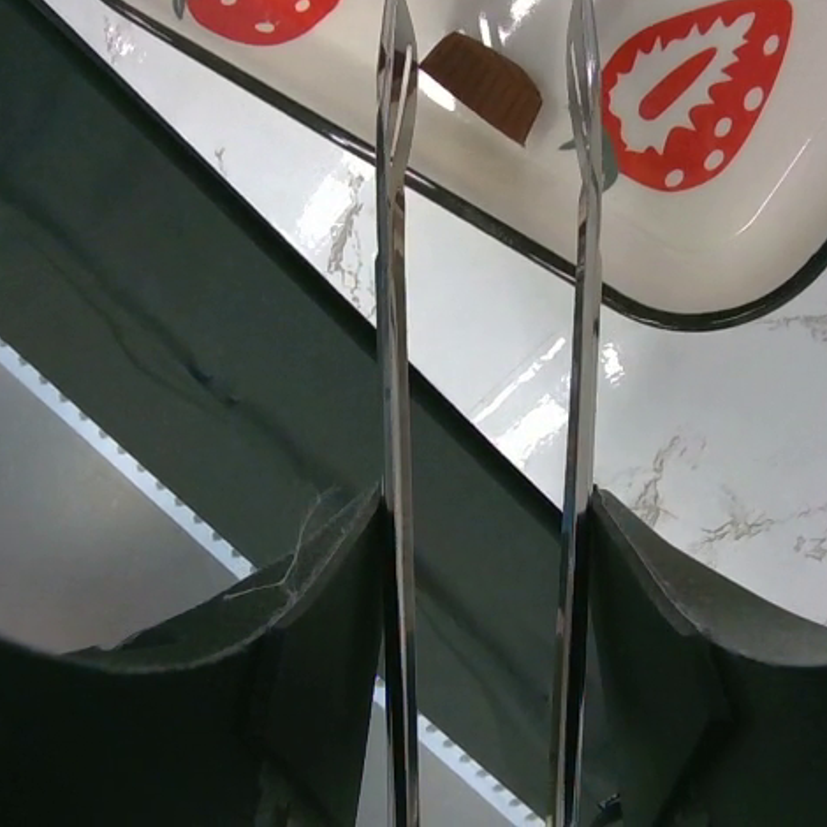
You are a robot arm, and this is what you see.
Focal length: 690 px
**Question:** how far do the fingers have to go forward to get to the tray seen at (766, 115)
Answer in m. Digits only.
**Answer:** 0.109

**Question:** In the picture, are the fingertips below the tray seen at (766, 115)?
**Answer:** yes

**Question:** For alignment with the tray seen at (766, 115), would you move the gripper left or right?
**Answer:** right

